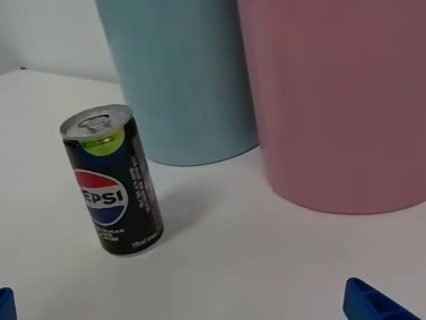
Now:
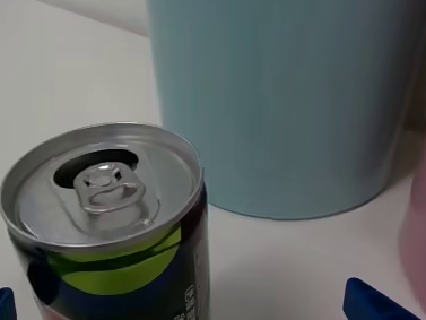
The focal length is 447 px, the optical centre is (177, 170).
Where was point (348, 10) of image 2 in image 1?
[203, 47]
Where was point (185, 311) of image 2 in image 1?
[133, 167]
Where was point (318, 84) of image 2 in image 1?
[199, 84]
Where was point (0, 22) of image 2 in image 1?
[13, 89]
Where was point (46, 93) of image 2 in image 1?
[58, 127]
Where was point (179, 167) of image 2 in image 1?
[123, 113]
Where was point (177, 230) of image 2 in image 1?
[123, 129]
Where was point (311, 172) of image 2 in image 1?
[210, 133]
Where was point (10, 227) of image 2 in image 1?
[66, 137]
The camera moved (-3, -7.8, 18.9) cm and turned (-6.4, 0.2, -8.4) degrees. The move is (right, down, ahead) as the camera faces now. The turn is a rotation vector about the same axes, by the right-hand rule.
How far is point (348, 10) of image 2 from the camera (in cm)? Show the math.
In image 1: (203, 47)
Lens distortion: small
With the camera's turn undone = (203, 47) rotated by (6.4, -0.2, 8.4) degrees = (224, -3)
Disparity in x = 224 − 348 = -124 px
Pixels from centre = 224 − 177 = 47 px
Depth = (focal length × move right − pixels from centre × move ahead) / disparity = (447 × (-3) − 47 × 18.9) / (-124) = (-1341 − 888.3) / (-124) = -2229.3 / (-124) = 18.0 cm
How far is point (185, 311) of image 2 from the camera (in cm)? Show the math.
In image 1: (133, 167)
Lens distortion: small
With the camera's turn undone = (133, 167) rotated by (6.4, -0.2, 8.4) degrees = (136, 110)
Disparity in y = 110 − 311 = -201 px
Pixels from centre = 110 − 170 = -60 px
Depth = (focal length × move down − pixels from centre × move ahead) / disparity = (447 × (-7.8) − (-60) × 18.9) / (-201) = (-3486.6 − (-1134)) / (-201) = -2352.6 / (-201) = 11.7 cm
